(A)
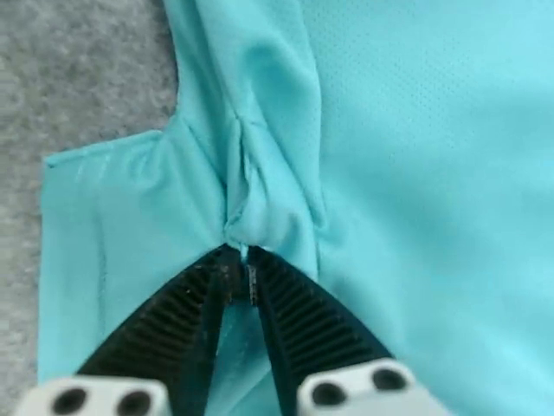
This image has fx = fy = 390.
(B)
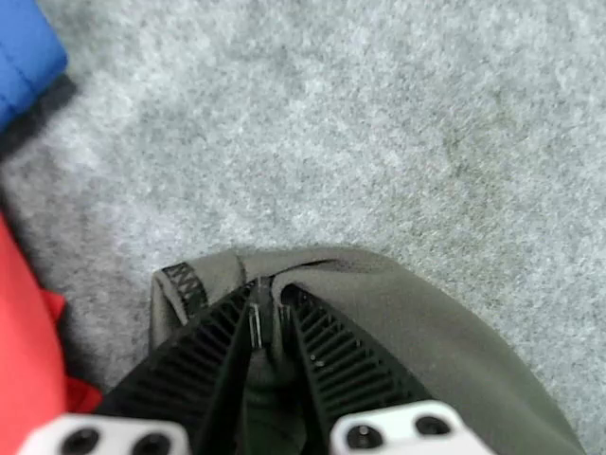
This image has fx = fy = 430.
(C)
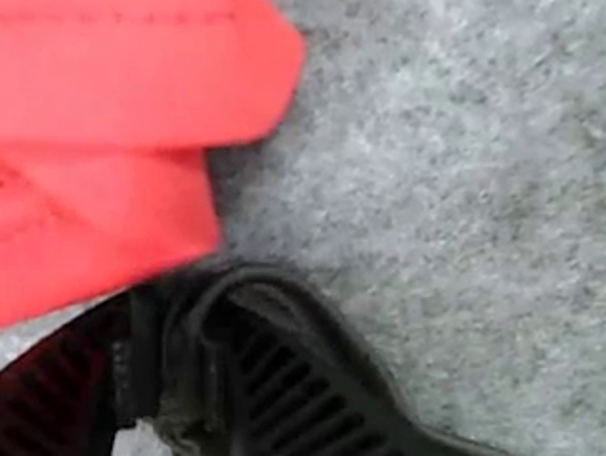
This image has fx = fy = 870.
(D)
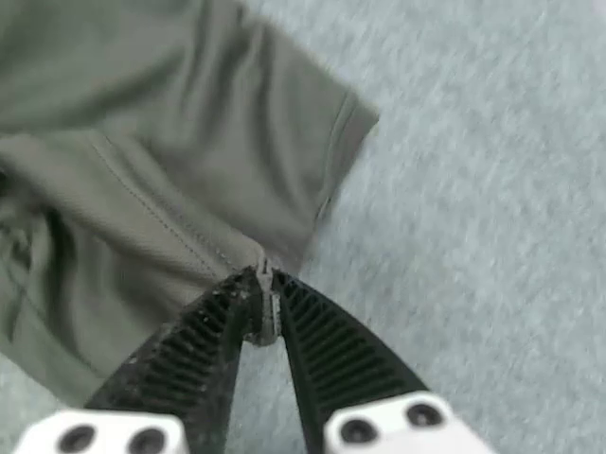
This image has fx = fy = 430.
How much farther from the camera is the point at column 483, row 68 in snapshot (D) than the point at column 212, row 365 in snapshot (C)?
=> 19.8cm.
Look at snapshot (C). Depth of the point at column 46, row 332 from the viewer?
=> 12.1cm.
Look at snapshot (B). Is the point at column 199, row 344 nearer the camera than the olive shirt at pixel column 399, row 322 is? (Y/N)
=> Y.
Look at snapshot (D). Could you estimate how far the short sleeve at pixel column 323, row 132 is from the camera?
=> 25.7cm.
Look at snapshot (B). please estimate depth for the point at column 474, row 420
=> 13.4cm.
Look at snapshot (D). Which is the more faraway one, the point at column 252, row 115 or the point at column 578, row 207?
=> The point at column 578, row 207.
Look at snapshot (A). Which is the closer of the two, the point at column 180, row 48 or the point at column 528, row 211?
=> The point at column 180, row 48.
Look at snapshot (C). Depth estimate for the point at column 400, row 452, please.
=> 9.5cm.
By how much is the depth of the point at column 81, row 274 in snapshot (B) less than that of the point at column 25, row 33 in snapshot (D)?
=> 8.8cm.
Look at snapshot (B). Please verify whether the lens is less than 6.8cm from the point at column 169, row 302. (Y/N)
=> N.
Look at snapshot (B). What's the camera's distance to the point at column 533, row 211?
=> 14.2cm.
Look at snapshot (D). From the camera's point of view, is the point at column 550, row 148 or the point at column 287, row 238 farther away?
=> The point at column 550, row 148.
